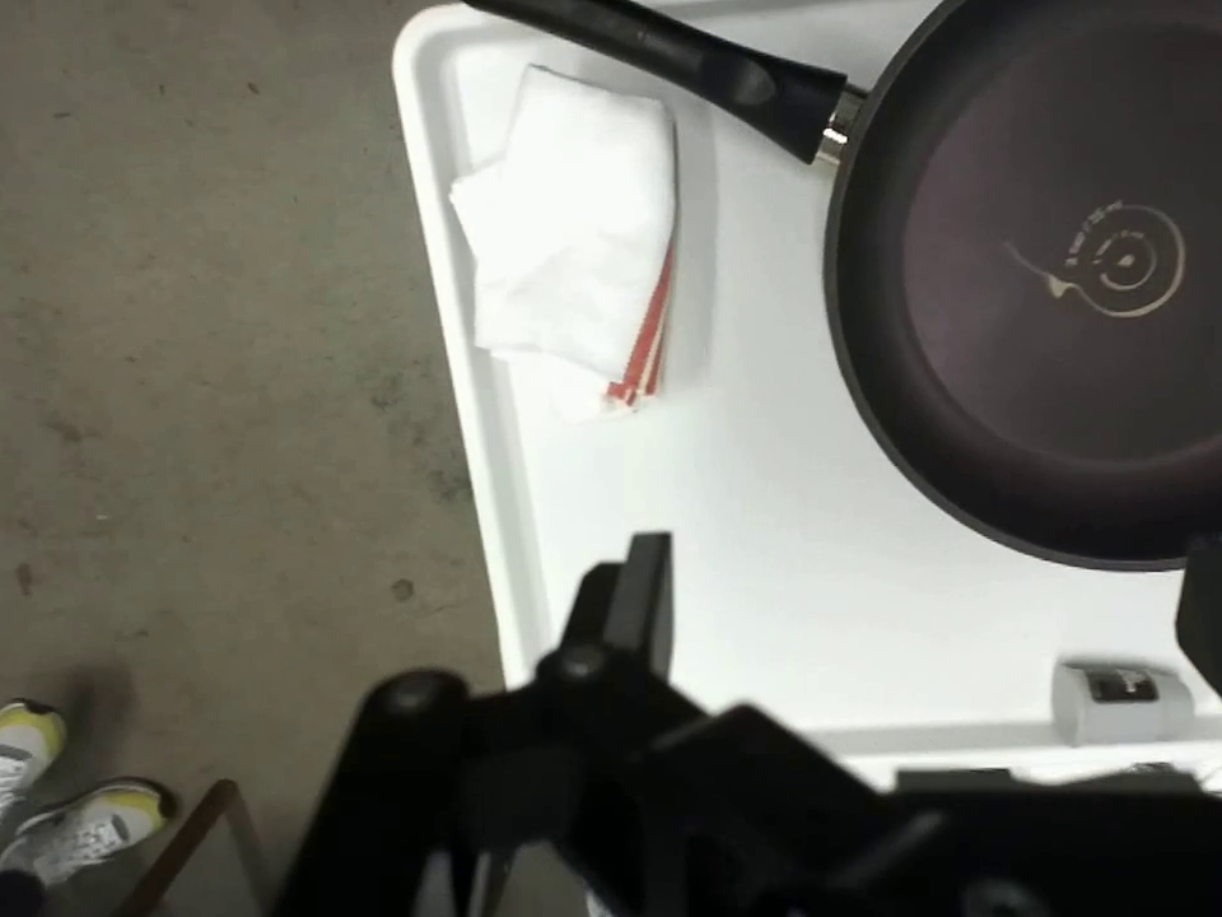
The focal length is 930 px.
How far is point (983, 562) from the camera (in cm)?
54.9
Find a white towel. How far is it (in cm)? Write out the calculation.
Position in the image: (568, 208)
Edges: (547, 384), (573, 81)
Span in the image = sqrt((573 - 547)^2 + (384 - 81)^2) = 304 px
Real span ≈ 15.0 cm
Depth = focal length * real span / span in the image = 930 * 15.0 / 304 = 45.9 cm
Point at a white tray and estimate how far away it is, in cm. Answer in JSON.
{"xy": [867, 622], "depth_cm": 56.7}
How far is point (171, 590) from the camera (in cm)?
147.1
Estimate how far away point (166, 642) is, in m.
1.501
